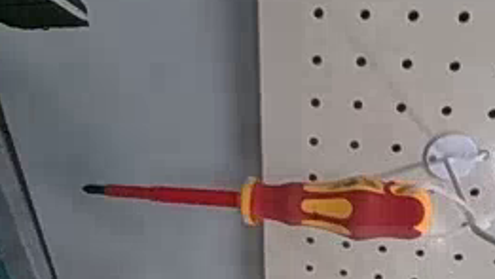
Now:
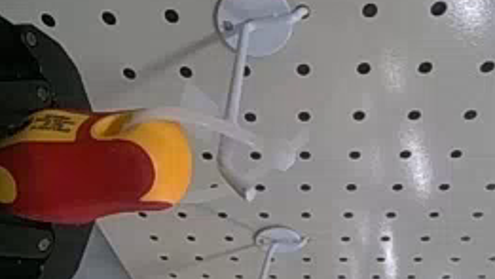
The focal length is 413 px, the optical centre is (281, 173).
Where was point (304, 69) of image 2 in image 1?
[475, 192]
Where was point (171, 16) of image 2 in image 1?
[396, 148]
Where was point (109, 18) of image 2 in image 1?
[354, 144]
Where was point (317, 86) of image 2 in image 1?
[482, 205]
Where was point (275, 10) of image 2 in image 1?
[467, 152]
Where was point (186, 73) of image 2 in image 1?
hidden
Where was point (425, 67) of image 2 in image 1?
out of view
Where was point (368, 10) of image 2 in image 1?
out of view
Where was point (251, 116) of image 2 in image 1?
hidden
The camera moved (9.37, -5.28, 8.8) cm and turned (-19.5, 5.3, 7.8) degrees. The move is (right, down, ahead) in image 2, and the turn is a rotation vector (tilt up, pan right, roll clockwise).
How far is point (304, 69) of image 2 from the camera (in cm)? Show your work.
Match in image 1: (475, 192)
Lens distortion: small
Corrected for the turn = (475, 192) rotated by (19.5, -5.3, -7.8) degrees = (430, 25)
Shift in x = 430 - 304 = 126 px
Pixels from centre = 430 - 281 = 149 px
Depth = (focal length × move right - pixels from centre × move ahead) / shift = (413 × 9.37 - 149 × 8.8) / 126 = (3869.81 - 1311.2) / 126 = 2558.61 / 126 = 20.3 cm
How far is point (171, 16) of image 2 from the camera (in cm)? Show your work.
Match in image 1: (396, 148)
Lens distortion: small
Corrected for the turn = (396, 148) rotated by (19.5, -5.3, -7.8) degrees = (349, -14)
Shift in x = 349 - 171 = 178 px
Pixels from centre = 349 - 281 = 68 px
Depth = (focal length × move right - pixels from centre × move ahead) / shift = (413 × 9.37 - 68 × 8.8) / 178 = (3869.81 - 598.4) / 178 = 3271.41 / 178 = 18.4 cm
